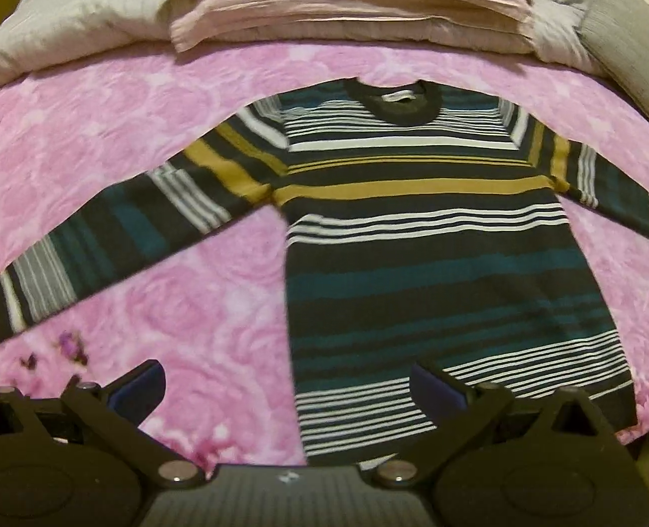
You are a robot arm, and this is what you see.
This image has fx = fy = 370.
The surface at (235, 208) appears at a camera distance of 47.0 cm.
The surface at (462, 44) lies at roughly 69.3 cm from the camera.
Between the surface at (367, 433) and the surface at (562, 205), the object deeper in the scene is the surface at (562, 205).
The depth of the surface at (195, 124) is 55.3 cm.
